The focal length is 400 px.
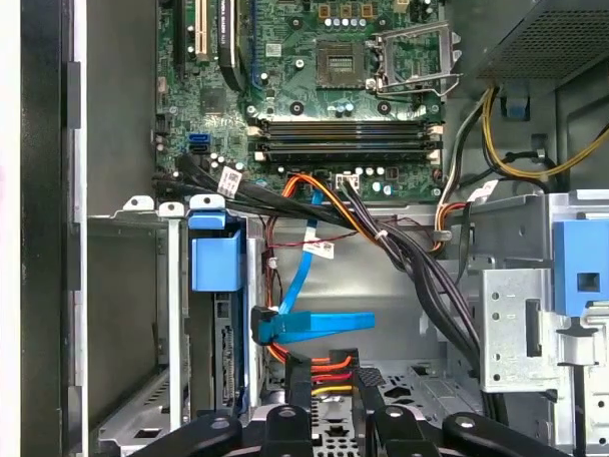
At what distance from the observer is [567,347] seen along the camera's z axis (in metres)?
0.193

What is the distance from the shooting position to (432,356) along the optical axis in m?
0.357

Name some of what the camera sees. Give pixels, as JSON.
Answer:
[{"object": "flat blue disk wire", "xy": [315, 326]}]

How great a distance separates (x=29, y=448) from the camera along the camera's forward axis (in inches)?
7.05

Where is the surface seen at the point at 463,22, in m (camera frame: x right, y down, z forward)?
(0.127, -0.165, 0.316)

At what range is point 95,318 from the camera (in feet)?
0.789

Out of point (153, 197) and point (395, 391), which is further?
point (153, 197)

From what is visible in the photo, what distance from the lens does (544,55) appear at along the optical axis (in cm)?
28.0

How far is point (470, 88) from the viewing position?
33.8 centimetres

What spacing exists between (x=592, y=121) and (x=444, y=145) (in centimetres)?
11.6

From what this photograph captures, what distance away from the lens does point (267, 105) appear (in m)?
0.348

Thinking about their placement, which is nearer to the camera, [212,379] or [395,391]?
[212,379]

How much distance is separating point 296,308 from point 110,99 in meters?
0.220

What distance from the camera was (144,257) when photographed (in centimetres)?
32.7

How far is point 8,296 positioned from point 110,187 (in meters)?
0.207

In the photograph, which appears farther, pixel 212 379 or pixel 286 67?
pixel 286 67

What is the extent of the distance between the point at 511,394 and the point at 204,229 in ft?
0.634

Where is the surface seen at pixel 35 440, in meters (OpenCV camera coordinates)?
(-0.123, 0.097, 0.179)
